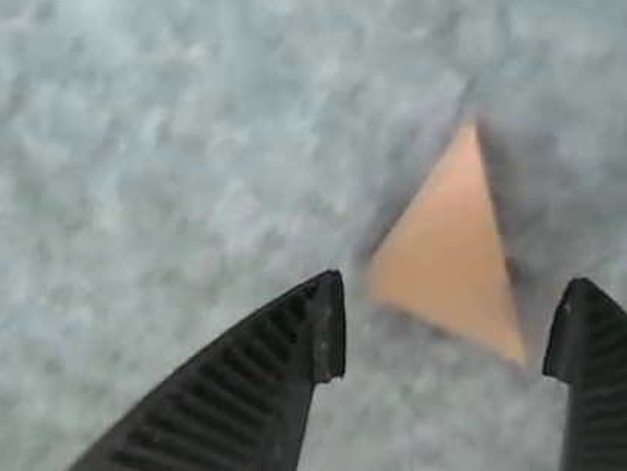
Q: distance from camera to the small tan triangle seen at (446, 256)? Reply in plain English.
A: Looks like 4.5 in.
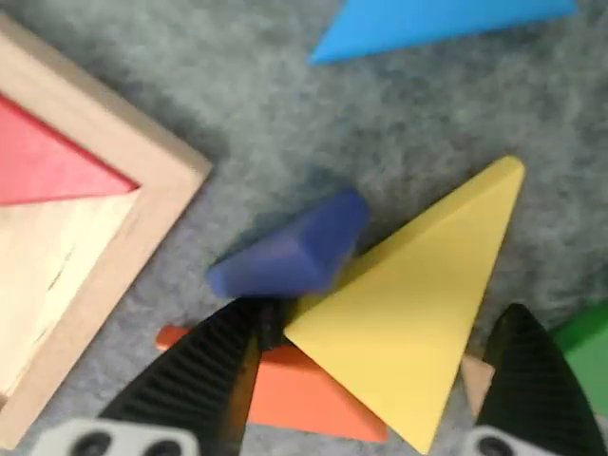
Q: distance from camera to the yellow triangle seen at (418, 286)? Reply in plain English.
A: Looks like 3.8 in.
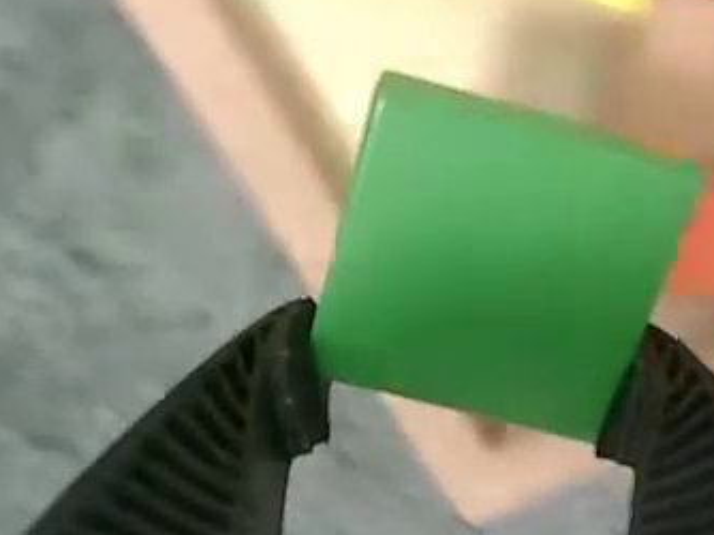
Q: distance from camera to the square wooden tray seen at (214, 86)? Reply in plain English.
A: Looks like 5.3 in.
